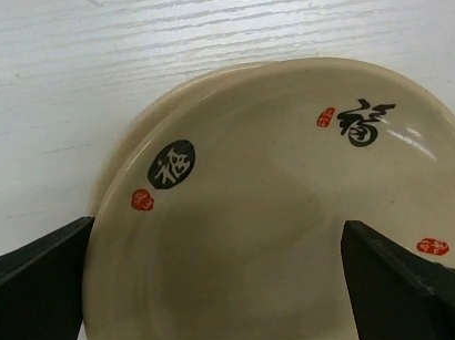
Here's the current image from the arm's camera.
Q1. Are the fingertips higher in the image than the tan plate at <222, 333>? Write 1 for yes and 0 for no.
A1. 1

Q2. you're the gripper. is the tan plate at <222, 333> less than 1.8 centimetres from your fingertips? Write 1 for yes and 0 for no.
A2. 0

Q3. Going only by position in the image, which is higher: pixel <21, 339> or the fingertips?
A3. the fingertips

